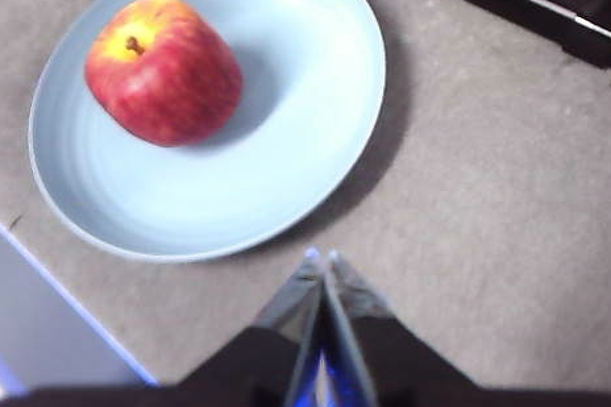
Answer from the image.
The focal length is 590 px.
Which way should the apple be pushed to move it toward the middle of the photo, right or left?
right
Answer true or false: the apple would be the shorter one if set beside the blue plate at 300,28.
true
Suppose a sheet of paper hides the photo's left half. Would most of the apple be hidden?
yes
